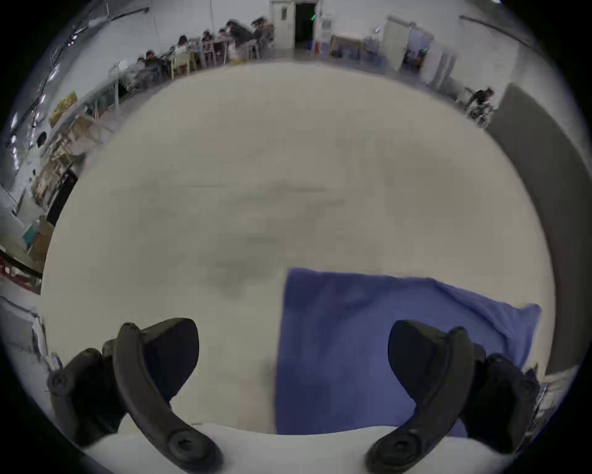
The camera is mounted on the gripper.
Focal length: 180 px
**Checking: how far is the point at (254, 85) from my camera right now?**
Around 36.3cm.

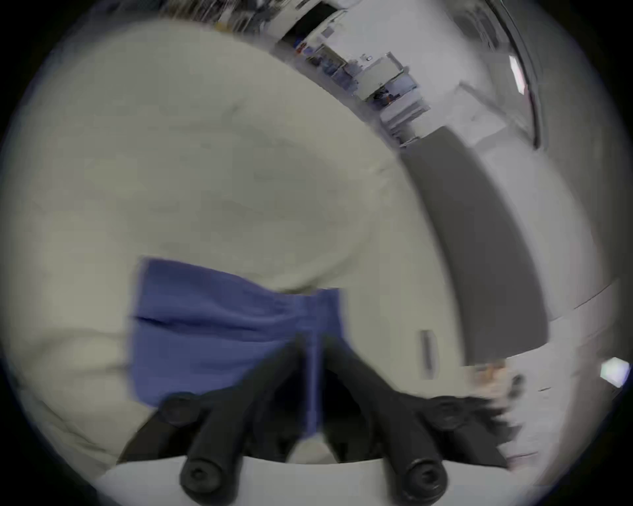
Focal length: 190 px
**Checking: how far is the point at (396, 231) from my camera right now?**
Around 60.6cm.

